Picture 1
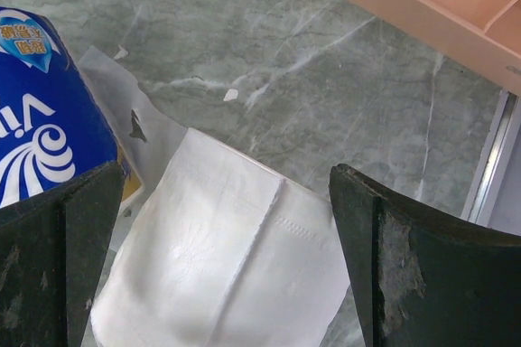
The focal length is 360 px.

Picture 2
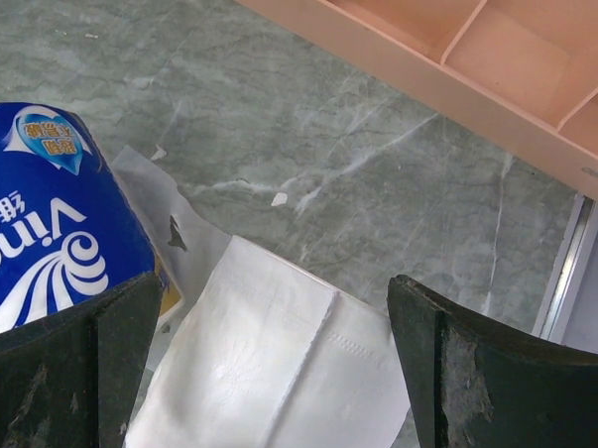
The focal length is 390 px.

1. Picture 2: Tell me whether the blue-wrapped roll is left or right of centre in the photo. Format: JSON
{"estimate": "left"}
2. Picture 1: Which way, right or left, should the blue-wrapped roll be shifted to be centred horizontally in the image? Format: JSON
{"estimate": "right"}
